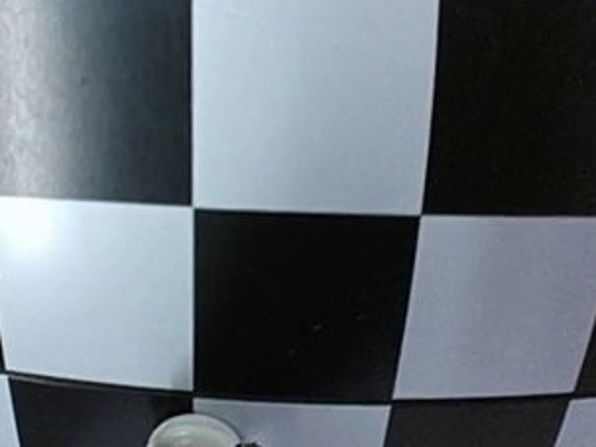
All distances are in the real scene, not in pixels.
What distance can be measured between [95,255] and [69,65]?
2.8 cm

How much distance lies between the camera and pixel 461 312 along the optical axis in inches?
3.93

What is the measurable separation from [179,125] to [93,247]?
0.02 metres

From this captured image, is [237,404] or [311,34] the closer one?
[311,34]

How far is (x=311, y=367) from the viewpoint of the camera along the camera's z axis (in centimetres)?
10.3

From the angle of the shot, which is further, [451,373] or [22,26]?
[451,373]

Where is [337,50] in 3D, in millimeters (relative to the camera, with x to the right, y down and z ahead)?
(5, -22, 84)

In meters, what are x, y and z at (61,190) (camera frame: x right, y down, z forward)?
(-0.033, -0.004, 0.091)

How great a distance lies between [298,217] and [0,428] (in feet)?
0.22

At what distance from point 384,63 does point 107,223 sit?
1.74 inches

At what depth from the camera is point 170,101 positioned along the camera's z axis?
86 mm

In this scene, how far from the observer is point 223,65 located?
8.4cm

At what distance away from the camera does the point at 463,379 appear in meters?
0.10

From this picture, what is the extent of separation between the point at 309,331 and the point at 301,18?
4.5cm

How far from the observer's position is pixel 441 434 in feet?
0.36

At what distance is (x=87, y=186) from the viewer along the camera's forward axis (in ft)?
0.30

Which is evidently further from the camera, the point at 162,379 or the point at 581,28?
the point at 162,379

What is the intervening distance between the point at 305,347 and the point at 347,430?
0.71 inches

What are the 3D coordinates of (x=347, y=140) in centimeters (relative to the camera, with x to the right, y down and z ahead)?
(0.7, -1.1, 8.9)

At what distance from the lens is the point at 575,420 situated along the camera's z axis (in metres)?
0.11

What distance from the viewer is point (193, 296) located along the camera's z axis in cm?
9.8
